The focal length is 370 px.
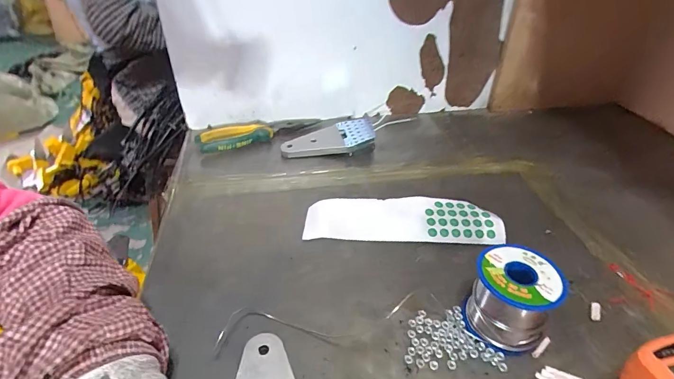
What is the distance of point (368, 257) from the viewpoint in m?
0.387

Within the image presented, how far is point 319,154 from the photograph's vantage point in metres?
0.549

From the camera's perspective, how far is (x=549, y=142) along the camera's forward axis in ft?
1.871

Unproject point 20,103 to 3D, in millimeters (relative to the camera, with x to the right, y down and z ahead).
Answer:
(-1851, -501, 2184)

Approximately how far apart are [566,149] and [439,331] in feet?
1.289

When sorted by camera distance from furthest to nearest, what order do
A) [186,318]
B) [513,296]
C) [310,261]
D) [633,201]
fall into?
[633,201], [310,261], [186,318], [513,296]

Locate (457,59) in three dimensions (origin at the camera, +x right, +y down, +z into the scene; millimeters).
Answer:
(203, -218, 629)

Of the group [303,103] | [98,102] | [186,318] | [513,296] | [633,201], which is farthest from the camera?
[98,102]

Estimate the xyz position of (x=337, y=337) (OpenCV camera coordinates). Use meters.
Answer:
(0.000, 0.126, 0.317)

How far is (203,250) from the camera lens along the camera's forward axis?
398 millimetres

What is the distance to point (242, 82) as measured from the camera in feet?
1.859

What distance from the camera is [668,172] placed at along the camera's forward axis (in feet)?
1.724

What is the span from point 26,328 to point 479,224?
393 millimetres

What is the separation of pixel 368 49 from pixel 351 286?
28.3cm

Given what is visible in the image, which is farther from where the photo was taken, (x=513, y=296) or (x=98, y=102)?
(x=98, y=102)

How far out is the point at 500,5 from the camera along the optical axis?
0.580 metres

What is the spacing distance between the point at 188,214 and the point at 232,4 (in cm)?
24.6

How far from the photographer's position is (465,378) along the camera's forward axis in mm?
291

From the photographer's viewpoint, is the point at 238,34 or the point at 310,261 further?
the point at 238,34

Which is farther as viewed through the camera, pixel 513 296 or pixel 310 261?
pixel 310 261

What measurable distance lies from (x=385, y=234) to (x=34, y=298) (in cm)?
30.2

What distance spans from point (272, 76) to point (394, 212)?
0.883 feet

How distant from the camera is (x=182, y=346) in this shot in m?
0.309
